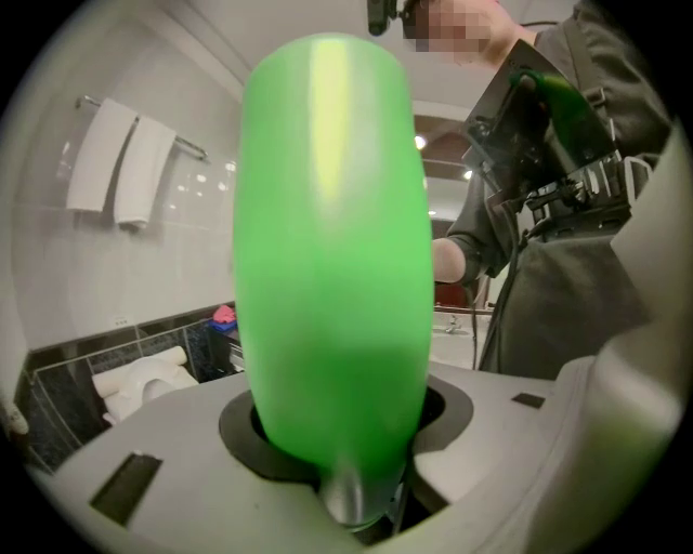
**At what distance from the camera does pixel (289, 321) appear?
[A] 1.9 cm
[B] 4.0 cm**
[B] 4.0 cm

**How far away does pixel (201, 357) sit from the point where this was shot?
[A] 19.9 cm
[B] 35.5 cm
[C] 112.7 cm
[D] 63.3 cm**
[D] 63.3 cm

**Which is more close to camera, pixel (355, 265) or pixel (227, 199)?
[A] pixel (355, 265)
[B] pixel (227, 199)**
[A] pixel (355, 265)

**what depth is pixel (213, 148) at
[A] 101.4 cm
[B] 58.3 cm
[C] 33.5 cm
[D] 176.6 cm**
[B] 58.3 cm

